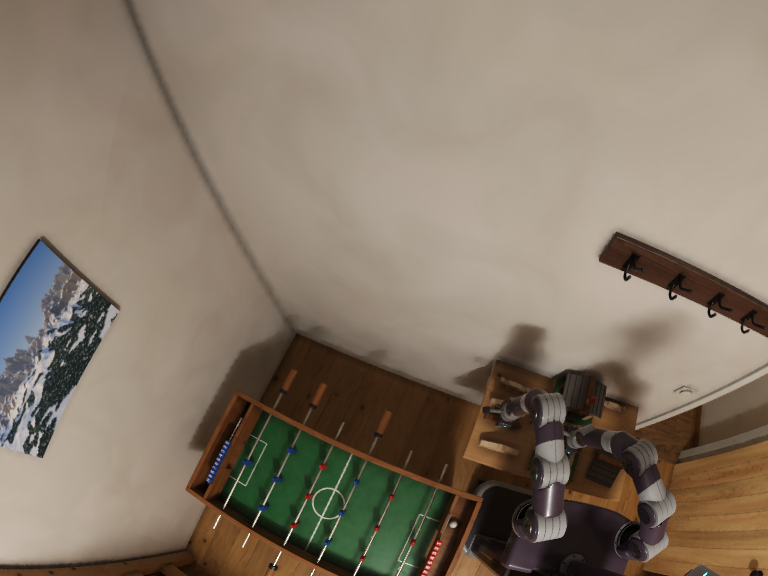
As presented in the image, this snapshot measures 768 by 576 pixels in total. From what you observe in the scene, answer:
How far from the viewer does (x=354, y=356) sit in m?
2.33

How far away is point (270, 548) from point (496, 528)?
1.32 meters

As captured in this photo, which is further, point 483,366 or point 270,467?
point 483,366

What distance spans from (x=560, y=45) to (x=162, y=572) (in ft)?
8.51

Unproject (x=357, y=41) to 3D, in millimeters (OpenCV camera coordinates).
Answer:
(-50, -467, 579)

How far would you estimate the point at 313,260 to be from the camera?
142.0 centimetres

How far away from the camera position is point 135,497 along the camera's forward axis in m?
1.22

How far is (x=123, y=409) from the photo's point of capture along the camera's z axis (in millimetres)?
1100

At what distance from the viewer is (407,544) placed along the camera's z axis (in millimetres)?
1211

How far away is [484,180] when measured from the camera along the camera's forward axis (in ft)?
2.47

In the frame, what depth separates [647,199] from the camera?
583mm

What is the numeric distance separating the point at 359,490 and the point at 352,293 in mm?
833

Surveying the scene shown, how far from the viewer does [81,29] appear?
1.697 ft

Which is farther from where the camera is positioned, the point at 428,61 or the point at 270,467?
the point at 270,467

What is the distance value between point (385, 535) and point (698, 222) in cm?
147.7

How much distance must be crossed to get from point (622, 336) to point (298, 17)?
1.22 meters

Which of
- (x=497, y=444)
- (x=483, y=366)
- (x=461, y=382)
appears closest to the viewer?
(x=497, y=444)

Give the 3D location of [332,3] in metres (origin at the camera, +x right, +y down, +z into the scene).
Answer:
(-0.095, -0.522, 0.521)

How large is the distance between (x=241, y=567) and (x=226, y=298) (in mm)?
1673

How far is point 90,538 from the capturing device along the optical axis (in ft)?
3.05

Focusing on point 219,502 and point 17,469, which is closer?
point 17,469

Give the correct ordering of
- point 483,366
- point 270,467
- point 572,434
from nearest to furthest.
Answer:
point 572,434 → point 270,467 → point 483,366

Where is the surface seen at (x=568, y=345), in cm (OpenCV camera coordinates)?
(64.8, 20.2, 115.5)
